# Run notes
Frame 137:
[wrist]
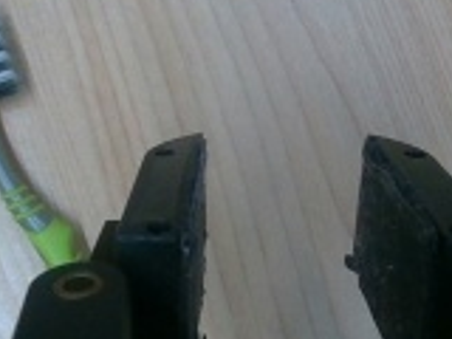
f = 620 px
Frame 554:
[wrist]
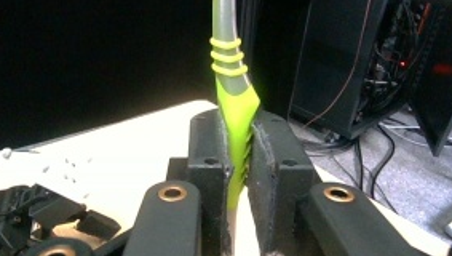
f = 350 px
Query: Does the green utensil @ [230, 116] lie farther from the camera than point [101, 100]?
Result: no
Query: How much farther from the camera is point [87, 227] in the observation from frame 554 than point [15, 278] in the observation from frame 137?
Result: 15 cm
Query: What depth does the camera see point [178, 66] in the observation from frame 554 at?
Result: about 133 cm
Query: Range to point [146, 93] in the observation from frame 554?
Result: about 129 cm
